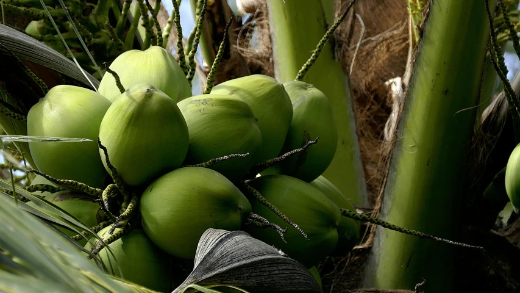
The true length of the rough textured stem at column 402, row 229, not its pixel size, is 0.29 meters.
A grasp on the coconut tree branch at column 217, row 58 requires a jaw opening of about 0.01 meters.
The rough textured stem at column 402, row 229 is approximately 0.01 meters in width.
